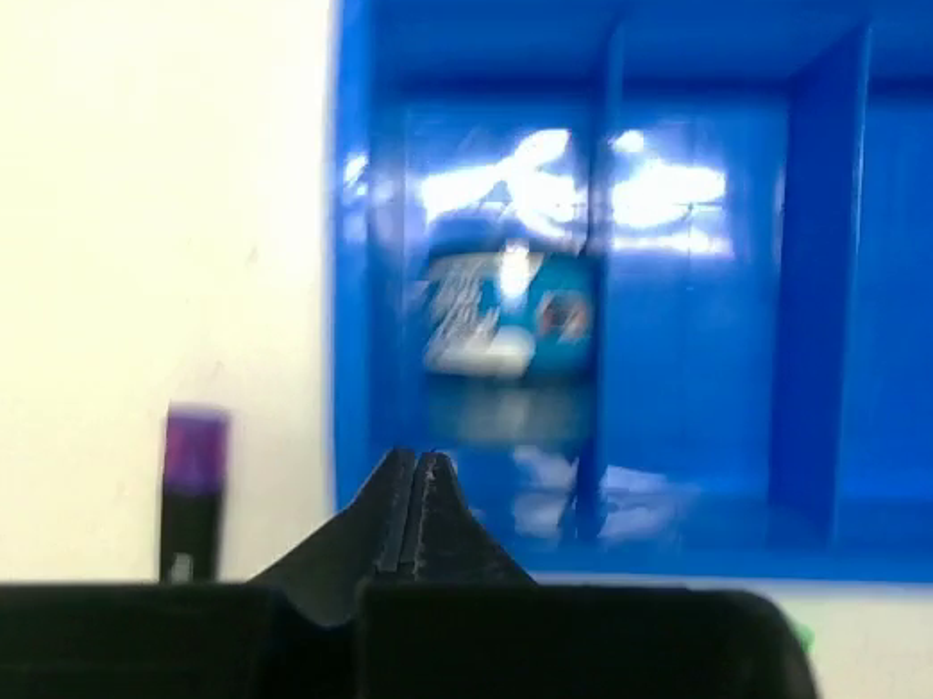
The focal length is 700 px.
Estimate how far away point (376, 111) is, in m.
0.243
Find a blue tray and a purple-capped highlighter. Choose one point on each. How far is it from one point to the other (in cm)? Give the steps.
Blue tray: at (776, 147), depth ≈ 29.1 cm
Purple-capped highlighter: at (193, 433), depth ≈ 30.6 cm
Gap in the image plane ≈ 27.6 cm
Depth gap = 30.6 − 29.1 = 1.5 cm
Total distance = √(gap in the image plane² + depth gap²) = √(27.6² + 1.5²) = 27.6 cm
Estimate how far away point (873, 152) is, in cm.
28.9
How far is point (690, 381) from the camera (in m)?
0.302
